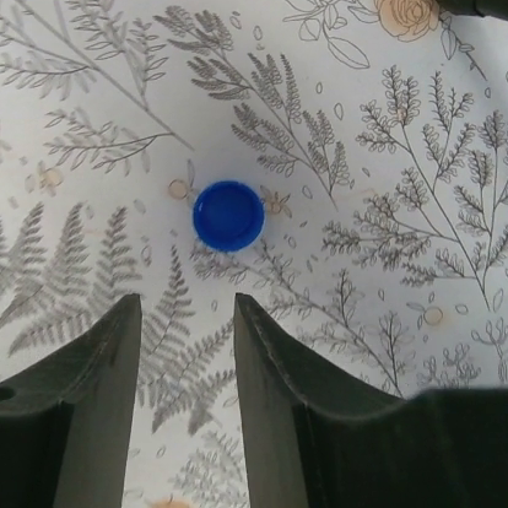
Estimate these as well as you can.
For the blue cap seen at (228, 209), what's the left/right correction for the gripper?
1.7 centimetres to the right
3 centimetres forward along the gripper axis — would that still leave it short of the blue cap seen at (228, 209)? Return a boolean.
True
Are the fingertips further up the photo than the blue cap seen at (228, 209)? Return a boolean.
False
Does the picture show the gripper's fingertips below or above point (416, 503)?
Above
